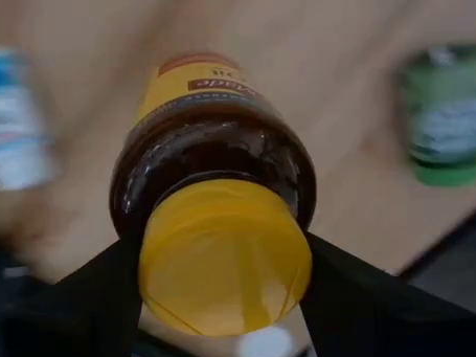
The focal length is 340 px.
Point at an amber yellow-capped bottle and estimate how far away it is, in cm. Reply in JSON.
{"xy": [213, 184], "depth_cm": 9.1}
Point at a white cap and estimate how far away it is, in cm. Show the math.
Pixel: (20, 169)
Endpoints: (14, 151), (25, 187)
Size in the image = √((25 - 14)² + (187 - 151)²) = 38 px
Actual size ≈ 2.4 cm
Depth = focal length × actual size / size in the image = 340 × 2.4 / 38 = 21.5 cm
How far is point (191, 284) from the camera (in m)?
0.089
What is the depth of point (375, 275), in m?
0.075
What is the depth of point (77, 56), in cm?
22.8
